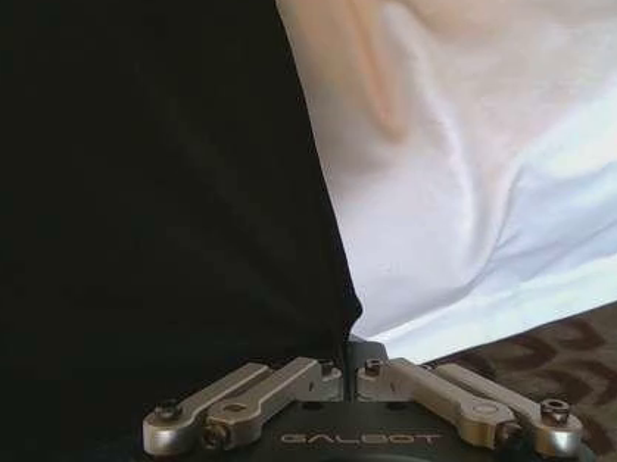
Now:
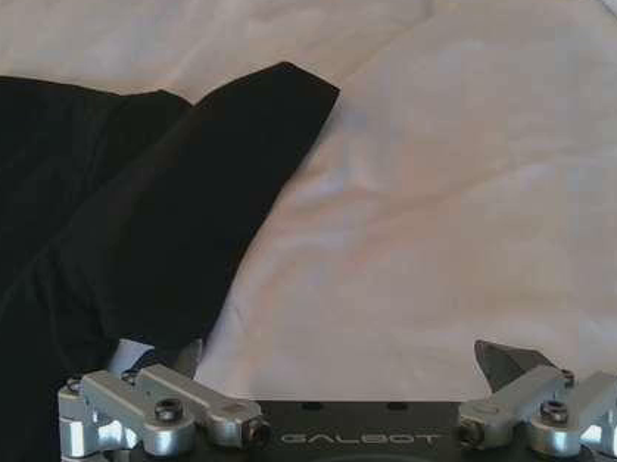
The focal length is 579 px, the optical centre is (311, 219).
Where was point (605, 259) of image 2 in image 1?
out of view
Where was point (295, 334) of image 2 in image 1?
out of view
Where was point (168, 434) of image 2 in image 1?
moved
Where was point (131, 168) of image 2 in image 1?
out of view
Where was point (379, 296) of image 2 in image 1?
out of view
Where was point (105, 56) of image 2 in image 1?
out of view
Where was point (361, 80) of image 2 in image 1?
out of view
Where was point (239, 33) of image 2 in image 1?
out of view
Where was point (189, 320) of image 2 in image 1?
out of view
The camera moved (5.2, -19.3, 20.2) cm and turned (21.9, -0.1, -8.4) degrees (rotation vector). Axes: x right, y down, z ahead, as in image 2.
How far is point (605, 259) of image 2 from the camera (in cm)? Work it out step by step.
Same point in image 1: out of view, so can't triangulate
Depth ≈ 24.0 cm
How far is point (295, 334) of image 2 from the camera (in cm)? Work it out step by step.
Same point in image 1: out of view, so can't triangulate
Depth ≈ 24.4 cm
